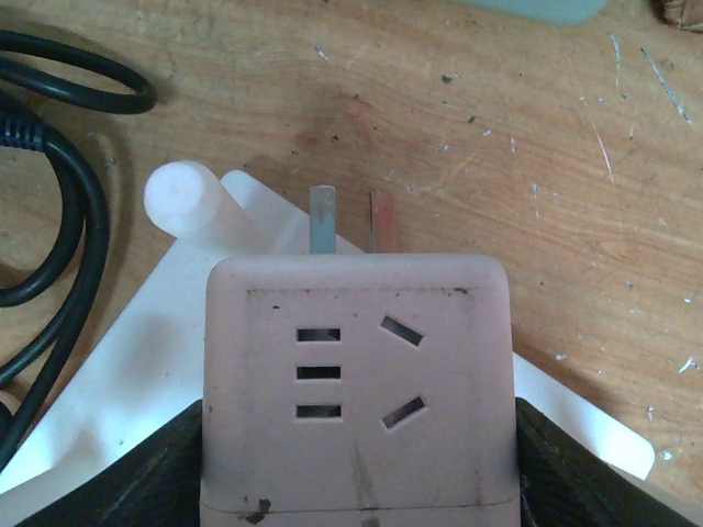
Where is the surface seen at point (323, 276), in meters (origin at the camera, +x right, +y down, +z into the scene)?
(-0.006, 0.001, 0.074)

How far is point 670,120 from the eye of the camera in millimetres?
160

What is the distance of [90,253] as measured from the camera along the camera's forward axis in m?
0.134

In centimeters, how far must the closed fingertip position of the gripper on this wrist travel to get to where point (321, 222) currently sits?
4.7

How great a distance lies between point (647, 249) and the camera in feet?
0.504

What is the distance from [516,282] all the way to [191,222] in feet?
0.375

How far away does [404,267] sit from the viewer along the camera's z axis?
0.076m

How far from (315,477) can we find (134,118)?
14.0 cm

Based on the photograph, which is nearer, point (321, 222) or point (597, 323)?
point (321, 222)

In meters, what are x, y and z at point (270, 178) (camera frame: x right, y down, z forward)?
(-0.031, -0.032, 0.150)

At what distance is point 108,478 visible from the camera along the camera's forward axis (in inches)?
2.36

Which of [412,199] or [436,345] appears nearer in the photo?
[436,345]

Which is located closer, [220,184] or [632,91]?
[220,184]

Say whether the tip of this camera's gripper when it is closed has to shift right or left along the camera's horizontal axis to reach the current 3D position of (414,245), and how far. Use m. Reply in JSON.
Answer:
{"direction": "right", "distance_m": 0.019}

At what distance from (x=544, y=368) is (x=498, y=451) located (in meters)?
0.084

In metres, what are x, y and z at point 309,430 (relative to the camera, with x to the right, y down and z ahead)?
(-0.008, 0.027, 0.070)

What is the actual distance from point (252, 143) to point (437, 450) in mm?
122

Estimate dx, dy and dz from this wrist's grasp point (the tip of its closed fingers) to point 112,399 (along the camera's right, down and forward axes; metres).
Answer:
(-0.073, 0.005, 0.028)

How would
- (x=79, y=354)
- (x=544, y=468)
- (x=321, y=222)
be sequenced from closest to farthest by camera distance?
(x=544, y=468), (x=321, y=222), (x=79, y=354)

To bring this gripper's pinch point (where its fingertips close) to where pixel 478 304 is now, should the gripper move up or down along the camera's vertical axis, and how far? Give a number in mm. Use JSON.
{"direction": "up", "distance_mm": 27}

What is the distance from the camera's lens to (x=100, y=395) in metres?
0.124

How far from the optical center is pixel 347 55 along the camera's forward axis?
0.158 meters

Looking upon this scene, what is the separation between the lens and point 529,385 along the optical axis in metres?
0.129

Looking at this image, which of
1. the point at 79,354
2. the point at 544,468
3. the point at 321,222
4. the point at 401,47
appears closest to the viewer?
the point at 544,468

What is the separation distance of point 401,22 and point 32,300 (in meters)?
0.163

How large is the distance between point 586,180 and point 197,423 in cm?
15.0

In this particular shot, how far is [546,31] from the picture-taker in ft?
0.534
